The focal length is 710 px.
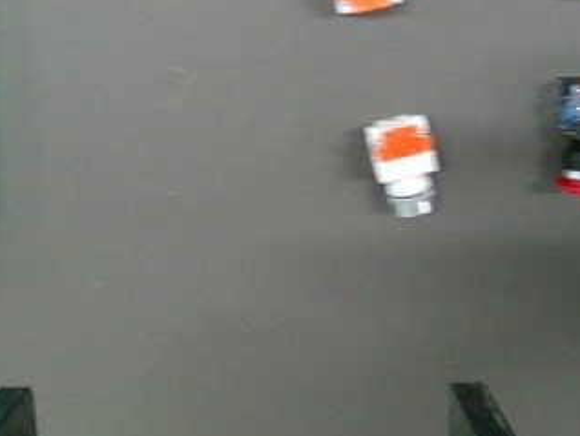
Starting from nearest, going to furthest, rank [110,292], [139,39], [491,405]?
[491,405]
[139,39]
[110,292]

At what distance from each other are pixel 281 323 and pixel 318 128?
0.151 metres

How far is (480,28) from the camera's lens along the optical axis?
450 mm

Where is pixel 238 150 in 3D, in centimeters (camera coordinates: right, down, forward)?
(-3.5, -4.6, 47.9)

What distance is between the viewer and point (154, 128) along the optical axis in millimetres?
472

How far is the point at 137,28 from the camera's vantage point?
44.6cm

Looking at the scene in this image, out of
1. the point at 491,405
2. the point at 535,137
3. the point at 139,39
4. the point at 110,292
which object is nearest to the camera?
the point at 491,405

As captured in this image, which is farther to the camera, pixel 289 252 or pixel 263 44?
pixel 289 252

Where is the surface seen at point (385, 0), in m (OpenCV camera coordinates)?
(0.057, -0.130, 0.415)

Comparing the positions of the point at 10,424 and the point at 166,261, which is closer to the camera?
the point at 10,424

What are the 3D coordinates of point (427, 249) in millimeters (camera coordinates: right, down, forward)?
(98, 22, 509)

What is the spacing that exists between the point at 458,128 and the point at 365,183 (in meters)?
0.073

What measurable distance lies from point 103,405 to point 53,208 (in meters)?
0.164

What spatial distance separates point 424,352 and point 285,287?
11.9cm

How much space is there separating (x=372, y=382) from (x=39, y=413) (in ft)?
0.847

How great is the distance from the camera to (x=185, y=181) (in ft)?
1.595

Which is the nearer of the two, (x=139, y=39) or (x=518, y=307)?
(x=139, y=39)

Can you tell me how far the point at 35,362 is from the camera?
0.539 meters

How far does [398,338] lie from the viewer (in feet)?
1.759

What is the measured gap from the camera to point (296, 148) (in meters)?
0.479

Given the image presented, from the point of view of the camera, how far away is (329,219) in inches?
19.65

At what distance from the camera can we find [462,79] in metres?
0.462

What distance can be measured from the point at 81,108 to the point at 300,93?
0.146 m
